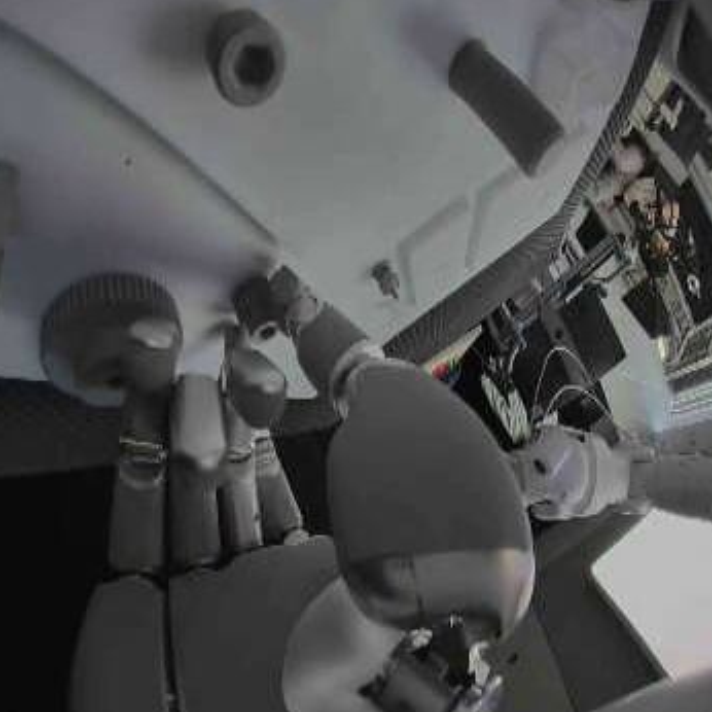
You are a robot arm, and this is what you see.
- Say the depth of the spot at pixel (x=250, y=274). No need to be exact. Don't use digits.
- One hundred sixteen millimetres
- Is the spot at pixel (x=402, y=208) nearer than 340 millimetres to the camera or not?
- Yes
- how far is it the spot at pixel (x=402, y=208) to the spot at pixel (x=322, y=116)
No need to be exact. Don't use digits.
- Seventy-seven millimetres
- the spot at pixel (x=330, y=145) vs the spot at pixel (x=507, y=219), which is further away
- The spot at pixel (x=507, y=219)
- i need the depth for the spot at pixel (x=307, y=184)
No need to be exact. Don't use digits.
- Eighty-four millimetres
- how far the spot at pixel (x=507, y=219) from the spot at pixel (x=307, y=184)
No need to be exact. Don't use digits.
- Two hundred four millimetres
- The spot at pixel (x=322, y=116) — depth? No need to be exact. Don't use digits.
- Sixty-eight millimetres
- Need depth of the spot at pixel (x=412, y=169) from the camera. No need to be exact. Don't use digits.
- One hundred twelve millimetres
